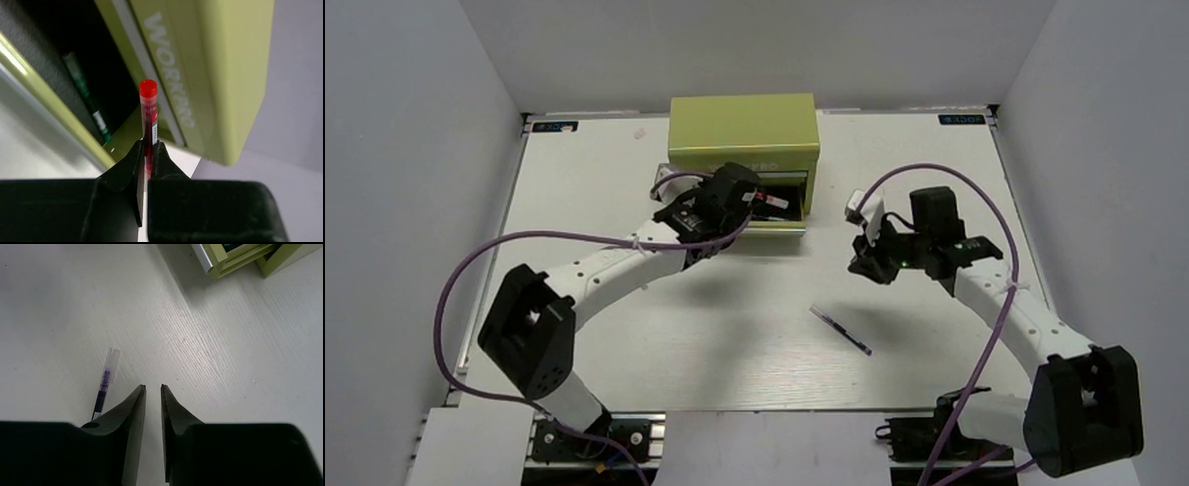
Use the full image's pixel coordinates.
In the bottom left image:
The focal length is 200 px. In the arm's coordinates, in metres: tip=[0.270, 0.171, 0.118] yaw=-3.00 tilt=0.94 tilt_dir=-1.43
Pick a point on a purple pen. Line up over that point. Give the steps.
Purple pen: pixel (105, 381)
Where the gripper would land: (156, 385)
Offset right in the picture ≈ -0.065 m
Offset up in the picture ≈ 0.005 m
Picture right, in the arm's axes = (cos(yaw), sin(yaw)) = (cos(-3.00), sin(-3.00)) = (-0.990, -0.141)
Picture up, in the arm's axes = (-sin(yaw), cos(yaw)) = (0.141, -0.990)
Move = offset right × picture right + offset up × picture up = -0.065 × (-0.990, -0.141) + 0.005 × (0.141, -0.990) = (0.065, 0.004) m
New position = tip + move = (0.270, 0.171) + (0.065, 0.004) = (0.335, 0.175) m
Length of the move = √(0.065² + 0.004²) = 0.065 m
Lined up before the move (within 0.02 m)? 0.065 ≥ 0.02, so no
